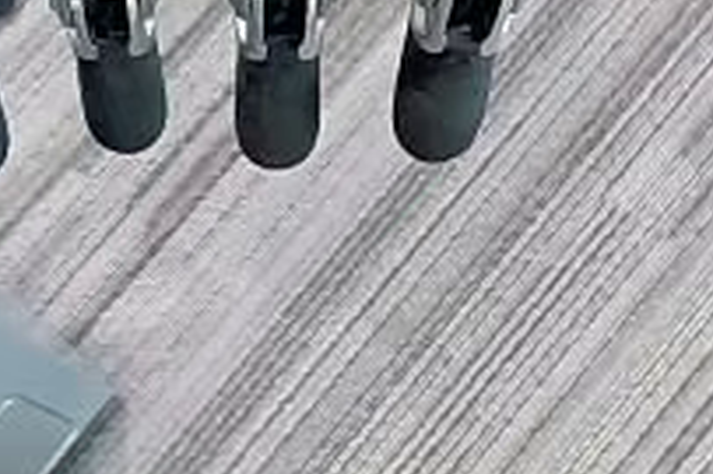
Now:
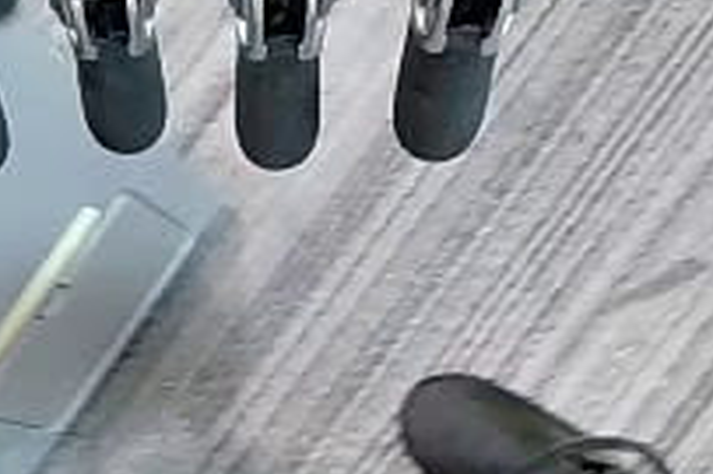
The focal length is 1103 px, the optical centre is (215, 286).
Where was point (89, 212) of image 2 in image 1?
out of view
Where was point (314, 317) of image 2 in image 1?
out of view
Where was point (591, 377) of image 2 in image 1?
out of view
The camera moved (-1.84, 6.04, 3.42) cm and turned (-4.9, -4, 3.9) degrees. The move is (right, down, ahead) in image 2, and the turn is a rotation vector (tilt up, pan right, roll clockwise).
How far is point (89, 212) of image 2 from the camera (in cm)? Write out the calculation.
Same point in image 1: out of view, so can't triangulate
Depth: about 56.2 cm
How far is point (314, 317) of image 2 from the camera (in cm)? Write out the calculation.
Same point in image 1: out of view, so can't triangulate
Depth: about 59.4 cm
